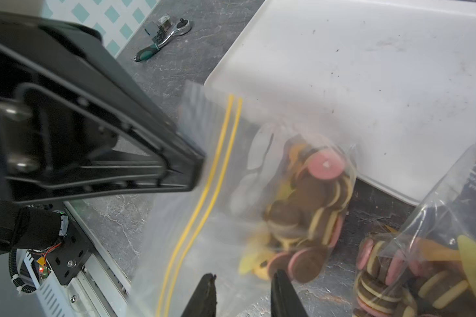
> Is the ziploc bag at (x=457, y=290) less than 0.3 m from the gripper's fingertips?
Yes
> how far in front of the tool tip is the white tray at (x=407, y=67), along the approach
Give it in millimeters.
259 mm
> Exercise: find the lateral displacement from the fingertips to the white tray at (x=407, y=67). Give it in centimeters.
Right: 22.4 cm
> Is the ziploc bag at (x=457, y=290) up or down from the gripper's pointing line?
Down
